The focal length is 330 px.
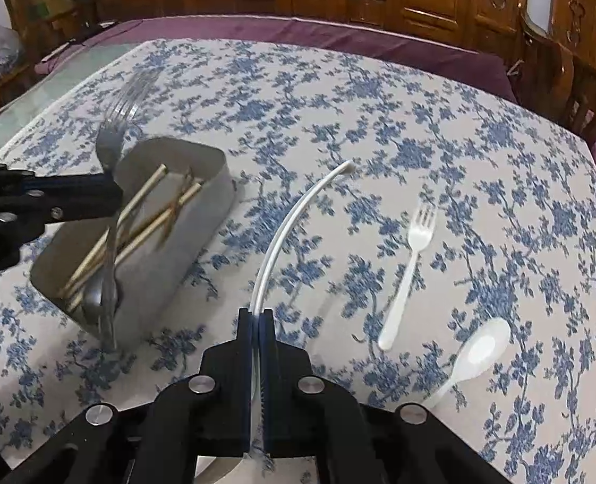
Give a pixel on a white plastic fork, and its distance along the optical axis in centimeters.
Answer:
(407, 274), 28.3 centimeters

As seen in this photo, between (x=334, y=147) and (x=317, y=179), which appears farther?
(x=334, y=147)

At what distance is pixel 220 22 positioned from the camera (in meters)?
1.069

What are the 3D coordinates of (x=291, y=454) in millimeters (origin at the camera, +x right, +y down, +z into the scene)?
(0, 52, 69)

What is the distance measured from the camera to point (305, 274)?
0.949 ft

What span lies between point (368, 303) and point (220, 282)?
130 mm

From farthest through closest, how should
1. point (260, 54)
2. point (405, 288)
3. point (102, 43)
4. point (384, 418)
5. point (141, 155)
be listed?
point (102, 43), point (260, 54), point (141, 155), point (405, 288), point (384, 418)

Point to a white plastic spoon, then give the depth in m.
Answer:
(476, 351), 0.242 m

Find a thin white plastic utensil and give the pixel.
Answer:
(288,221)

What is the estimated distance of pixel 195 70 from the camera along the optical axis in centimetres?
54.6

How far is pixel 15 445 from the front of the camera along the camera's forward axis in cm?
17.1

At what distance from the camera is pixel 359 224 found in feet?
1.054

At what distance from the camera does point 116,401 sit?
0.215m

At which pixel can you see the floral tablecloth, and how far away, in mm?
(363, 105), 453 mm

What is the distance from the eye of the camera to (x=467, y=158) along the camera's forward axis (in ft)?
1.268

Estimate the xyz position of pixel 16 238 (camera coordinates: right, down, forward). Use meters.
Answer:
(-0.098, -0.001, 0.083)

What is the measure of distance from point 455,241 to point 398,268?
75 millimetres

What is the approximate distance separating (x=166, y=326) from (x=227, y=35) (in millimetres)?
1074

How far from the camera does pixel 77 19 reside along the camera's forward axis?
121.2 centimetres

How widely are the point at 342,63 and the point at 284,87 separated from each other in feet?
0.489

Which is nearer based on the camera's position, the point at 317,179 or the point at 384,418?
the point at 384,418
